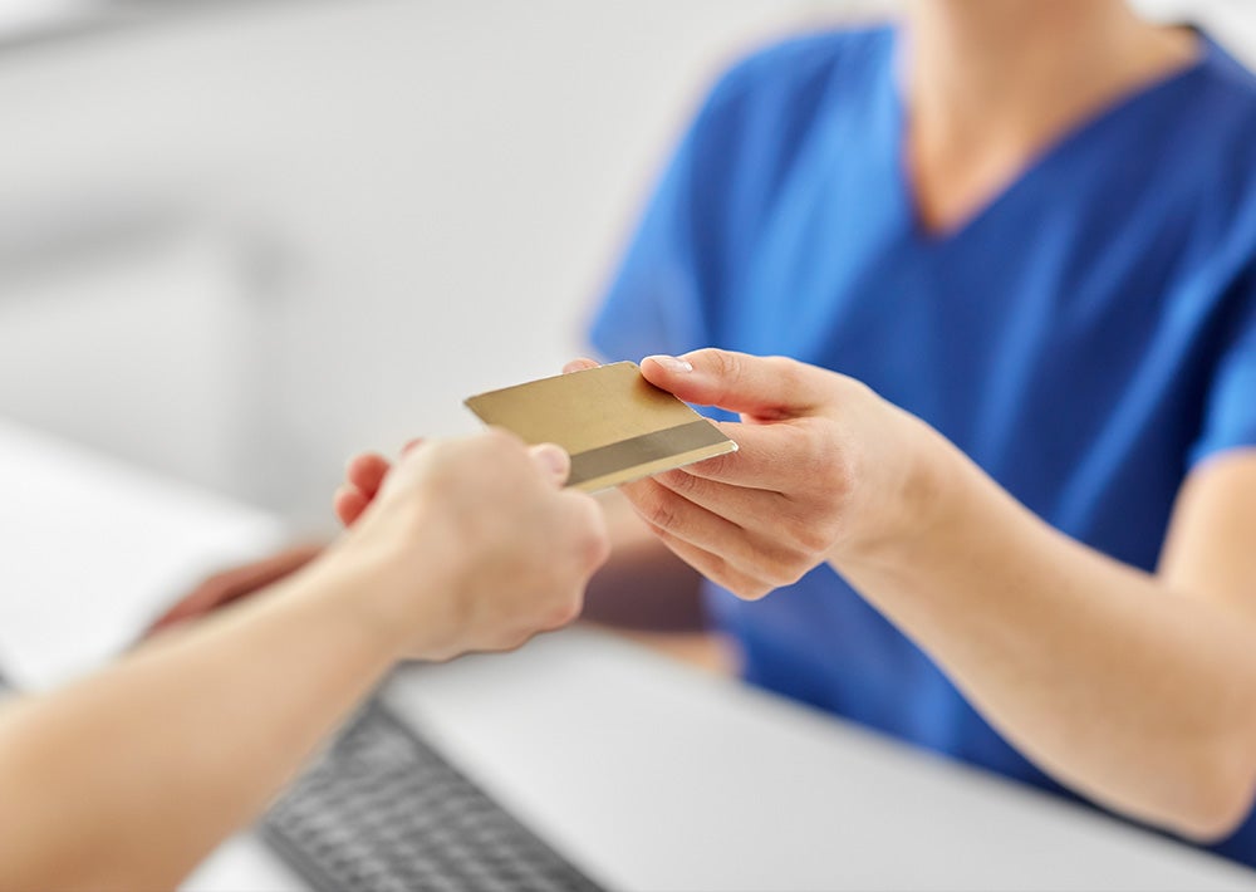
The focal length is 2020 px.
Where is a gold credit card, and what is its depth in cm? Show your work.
Location: (604, 425)
Opposite edges: (469, 400), (735, 447)
Size in the image = sqrt((735 - 469)^2 + (447 - 400)^2) = 270 px
Actual size ≈ 8.3 cm
Depth = focal length * actual size / size in the image = 2020 * 8.3 / 270 = 62.1 cm
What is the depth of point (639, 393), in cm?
64.0
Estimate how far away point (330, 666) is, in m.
0.544
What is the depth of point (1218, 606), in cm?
86.7
